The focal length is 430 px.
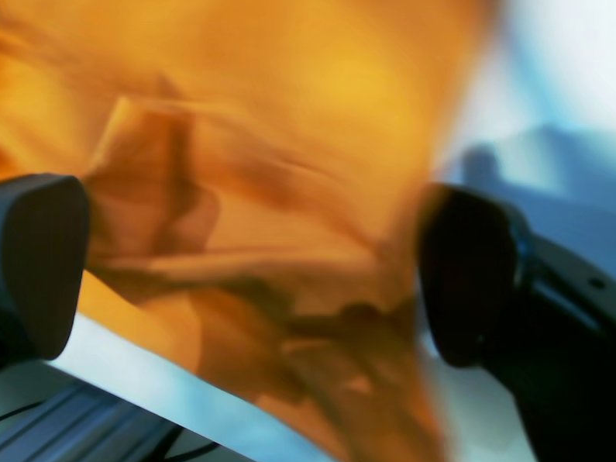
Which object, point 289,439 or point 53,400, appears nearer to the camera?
point 289,439

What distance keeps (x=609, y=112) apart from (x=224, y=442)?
7.41 inches

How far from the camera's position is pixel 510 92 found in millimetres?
98

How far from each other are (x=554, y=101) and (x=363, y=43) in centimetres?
4.2

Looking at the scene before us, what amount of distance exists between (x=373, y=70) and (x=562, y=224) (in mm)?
54

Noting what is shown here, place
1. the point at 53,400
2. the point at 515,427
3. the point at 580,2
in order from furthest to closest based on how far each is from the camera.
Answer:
the point at 53,400 → the point at 515,427 → the point at 580,2

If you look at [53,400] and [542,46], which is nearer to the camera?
[542,46]

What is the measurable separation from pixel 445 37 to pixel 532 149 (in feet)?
0.10

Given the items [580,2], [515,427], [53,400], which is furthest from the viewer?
[53,400]

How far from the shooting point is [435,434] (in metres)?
0.13

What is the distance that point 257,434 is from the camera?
0.18 meters

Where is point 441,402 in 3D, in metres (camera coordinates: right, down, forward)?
(0.038, 0.050, 0.127)

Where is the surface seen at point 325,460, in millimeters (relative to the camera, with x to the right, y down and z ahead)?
(6, 91, 167)

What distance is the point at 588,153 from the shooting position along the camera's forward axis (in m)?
0.10

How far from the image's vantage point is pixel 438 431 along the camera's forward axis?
134mm

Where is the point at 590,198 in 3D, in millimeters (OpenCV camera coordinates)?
(59, -7, 99)

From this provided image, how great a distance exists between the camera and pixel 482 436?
5.32 inches

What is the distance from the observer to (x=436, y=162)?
9.5cm

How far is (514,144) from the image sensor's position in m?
0.10

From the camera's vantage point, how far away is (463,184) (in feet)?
0.31

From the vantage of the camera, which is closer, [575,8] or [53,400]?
[575,8]

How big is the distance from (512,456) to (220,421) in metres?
0.12

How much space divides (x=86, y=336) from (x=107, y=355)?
16 mm
